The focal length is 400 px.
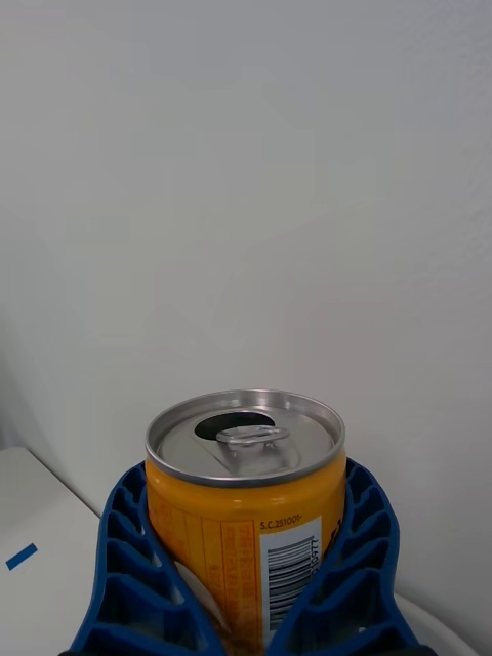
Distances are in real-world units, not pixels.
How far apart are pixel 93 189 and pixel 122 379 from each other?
15.8 cm

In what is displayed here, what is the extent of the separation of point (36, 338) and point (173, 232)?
0.29m

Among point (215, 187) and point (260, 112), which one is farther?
point (215, 187)

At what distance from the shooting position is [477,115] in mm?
123

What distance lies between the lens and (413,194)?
0.14m

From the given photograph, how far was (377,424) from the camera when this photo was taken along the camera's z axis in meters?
0.19

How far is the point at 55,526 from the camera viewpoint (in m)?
0.53

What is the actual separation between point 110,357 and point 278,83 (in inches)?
10.13

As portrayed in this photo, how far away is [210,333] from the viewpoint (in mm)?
249

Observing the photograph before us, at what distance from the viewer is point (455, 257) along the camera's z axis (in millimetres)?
142

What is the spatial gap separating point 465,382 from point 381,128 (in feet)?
0.33

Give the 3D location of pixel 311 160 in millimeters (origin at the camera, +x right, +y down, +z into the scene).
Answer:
(27, -70, 165)

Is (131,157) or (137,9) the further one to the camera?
(131,157)

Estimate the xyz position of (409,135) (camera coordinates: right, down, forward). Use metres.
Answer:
(0.057, -0.067, 0.138)

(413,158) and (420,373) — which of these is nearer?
(413,158)

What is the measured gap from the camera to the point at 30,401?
1.774ft

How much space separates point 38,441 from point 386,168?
2.006ft

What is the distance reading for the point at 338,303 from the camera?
181mm

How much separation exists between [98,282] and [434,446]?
256mm

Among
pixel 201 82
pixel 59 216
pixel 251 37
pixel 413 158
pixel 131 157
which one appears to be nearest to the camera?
pixel 413 158

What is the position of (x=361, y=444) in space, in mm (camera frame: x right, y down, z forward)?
(59, 58, 202)

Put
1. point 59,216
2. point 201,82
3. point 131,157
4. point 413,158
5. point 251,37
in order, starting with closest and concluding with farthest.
point 413,158, point 251,37, point 201,82, point 131,157, point 59,216

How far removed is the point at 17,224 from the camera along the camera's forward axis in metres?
0.37
